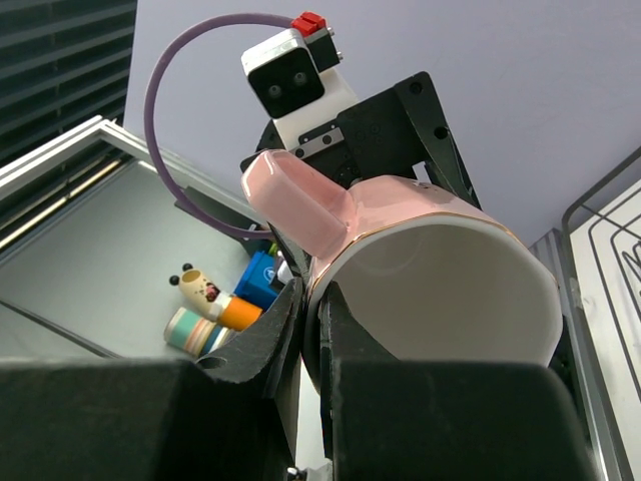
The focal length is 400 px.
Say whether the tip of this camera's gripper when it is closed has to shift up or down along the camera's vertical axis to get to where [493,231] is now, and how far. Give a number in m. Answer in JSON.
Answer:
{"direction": "up", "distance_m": 0.020}

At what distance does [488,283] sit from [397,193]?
5.4cm

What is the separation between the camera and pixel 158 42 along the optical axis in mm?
727

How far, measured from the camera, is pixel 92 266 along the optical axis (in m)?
2.862

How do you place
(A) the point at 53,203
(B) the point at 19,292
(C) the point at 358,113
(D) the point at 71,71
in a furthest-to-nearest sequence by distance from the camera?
1. (A) the point at 53,203
2. (B) the point at 19,292
3. (D) the point at 71,71
4. (C) the point at 358,113

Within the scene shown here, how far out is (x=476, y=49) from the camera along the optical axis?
58.3 cm

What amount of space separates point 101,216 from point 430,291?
345.8 centimetres

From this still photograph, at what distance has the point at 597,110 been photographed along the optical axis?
1.920 ft

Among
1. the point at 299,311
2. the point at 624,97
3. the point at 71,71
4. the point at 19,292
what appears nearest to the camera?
the point at 299,311

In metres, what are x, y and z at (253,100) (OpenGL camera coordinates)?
(-0.142, 0.261, -0.745)

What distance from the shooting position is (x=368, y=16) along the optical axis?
598mm

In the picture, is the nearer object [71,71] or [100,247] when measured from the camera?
[71,71]

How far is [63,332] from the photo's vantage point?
2.547 m

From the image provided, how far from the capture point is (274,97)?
24.9 centimetres

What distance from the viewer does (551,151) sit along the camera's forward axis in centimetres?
64.2

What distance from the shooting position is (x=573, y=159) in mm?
640

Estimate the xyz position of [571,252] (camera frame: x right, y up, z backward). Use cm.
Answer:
(41.0, -2.3, -65.7)

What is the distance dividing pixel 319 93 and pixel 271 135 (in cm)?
7.5

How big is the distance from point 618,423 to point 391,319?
1.388 ft

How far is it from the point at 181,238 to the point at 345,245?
10.854 ft

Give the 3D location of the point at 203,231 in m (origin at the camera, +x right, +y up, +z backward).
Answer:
(-1.049, 0.053, -3.308)

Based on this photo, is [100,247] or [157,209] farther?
[157,209]

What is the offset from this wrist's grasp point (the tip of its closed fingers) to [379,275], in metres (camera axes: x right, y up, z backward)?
(0.030, 0.000, -0.045)

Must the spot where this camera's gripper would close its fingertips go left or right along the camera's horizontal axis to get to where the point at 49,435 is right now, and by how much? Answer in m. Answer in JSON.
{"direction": "left", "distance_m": 0.016}

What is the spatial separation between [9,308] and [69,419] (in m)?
3.290

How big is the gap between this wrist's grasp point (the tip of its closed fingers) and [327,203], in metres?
0.032

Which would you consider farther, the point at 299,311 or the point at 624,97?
the point at 624,97
